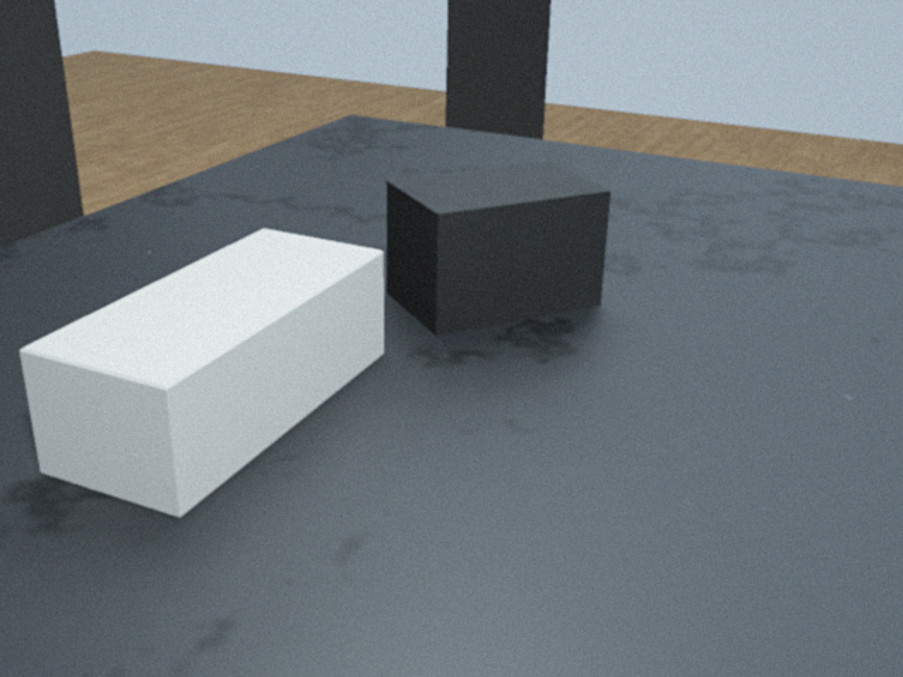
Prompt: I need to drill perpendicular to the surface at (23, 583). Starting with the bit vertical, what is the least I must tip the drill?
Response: around 0°

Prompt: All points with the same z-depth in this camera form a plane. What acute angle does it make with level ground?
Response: around 65°

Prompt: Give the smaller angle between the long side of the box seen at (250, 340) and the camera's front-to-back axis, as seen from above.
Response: around 24°

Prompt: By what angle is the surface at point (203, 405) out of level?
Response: around 90°

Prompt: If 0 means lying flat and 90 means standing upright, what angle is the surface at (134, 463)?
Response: around 90°

